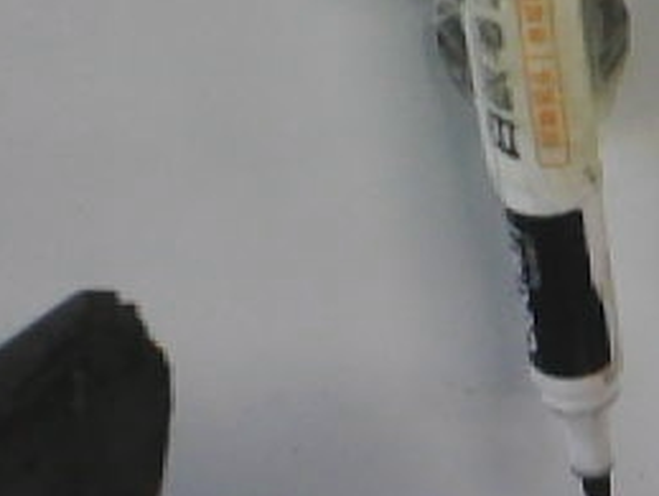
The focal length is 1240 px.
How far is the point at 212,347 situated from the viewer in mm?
235

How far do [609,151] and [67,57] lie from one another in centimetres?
9.0

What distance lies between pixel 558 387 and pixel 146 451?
3.74 inches

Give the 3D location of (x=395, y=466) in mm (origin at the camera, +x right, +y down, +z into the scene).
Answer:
(13, 41, 243)

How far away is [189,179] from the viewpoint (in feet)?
0.716

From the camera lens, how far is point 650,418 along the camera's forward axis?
229 millimetres

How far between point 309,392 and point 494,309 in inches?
1.53

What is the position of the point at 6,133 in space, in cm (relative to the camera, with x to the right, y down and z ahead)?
(-5.4, -2.0, 21.9)

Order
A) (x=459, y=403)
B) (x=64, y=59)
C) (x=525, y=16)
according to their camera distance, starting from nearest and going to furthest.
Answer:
(x=525, y=16), (x=64, y=59), (x=459, y=403)

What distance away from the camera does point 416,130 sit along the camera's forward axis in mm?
207

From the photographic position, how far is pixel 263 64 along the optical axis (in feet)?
0.674

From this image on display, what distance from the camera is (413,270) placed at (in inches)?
8.68

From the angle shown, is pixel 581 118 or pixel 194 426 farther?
pixel 194 426

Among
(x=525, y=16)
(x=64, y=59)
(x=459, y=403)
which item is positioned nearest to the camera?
(x=525, y=16)

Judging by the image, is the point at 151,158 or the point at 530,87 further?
the point at 151,158

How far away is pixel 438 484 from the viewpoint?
9.59 inches

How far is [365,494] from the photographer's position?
9.74 inches

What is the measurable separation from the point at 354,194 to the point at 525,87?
0.048 metres

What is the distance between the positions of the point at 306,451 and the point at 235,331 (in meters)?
0.029

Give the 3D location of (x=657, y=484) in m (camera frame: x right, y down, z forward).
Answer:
(0.062, 0.045, 0.236)

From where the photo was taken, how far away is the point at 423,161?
0.689 feet

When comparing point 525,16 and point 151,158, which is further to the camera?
point 151,158

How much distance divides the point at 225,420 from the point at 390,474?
3.3 centimetres
